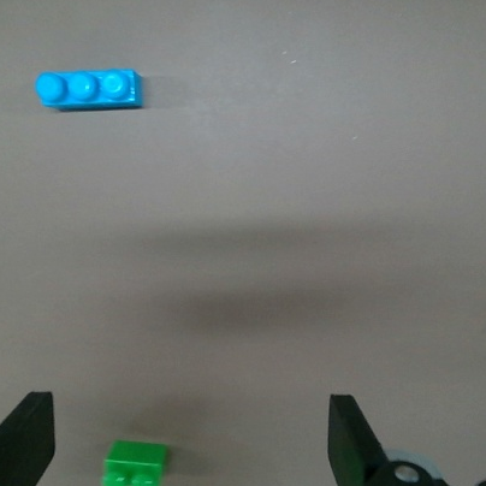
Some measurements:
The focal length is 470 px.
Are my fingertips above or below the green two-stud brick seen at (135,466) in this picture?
The fingertips appear above the green two-stud brick seen at (135,466) in the picture.
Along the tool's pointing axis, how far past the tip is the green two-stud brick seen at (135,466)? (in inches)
The axial distance from the jaws to the green two-stud brick seen at (135,466) is 13.1 in.
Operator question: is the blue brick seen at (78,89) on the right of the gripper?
Nope.
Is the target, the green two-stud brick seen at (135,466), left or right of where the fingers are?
In this image, the green two-stud brick seen at (135,466) sits on the gripper's left.
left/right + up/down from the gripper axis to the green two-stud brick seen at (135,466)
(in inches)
The alignment correction needed for the green two-stud brick seen at (135,466) in the tool frame is 3.5 in to the left and 9.2 in down.
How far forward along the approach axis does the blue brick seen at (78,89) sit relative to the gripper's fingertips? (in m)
In the gripper's forward direction, the gap from the tips to the blue brick seen at (78,89) measures 0.291 m.
